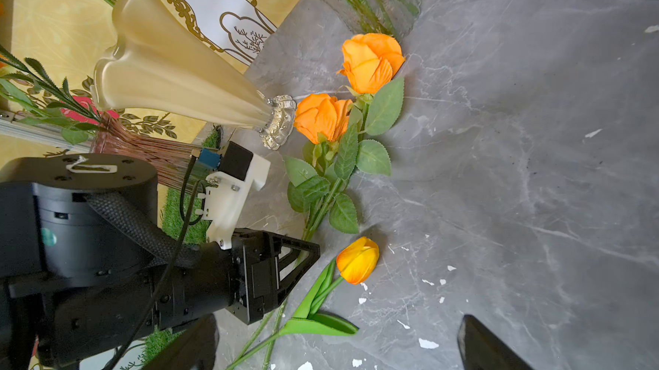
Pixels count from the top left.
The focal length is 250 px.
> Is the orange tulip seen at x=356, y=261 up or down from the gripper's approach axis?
In the tool frame, pointing straight at the orange tulip seen at x=356, y=261 requires the gripper to move down.
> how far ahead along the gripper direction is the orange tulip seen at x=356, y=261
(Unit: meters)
0.120 meters.
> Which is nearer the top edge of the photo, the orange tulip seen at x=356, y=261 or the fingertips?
The orange tulip seen at x=356, y=261 is closer to the top edge than the fingertips.
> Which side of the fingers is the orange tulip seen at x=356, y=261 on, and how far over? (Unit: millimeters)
Roughly 20 millimeters right for the orange tulip seen at x=356, y=261.
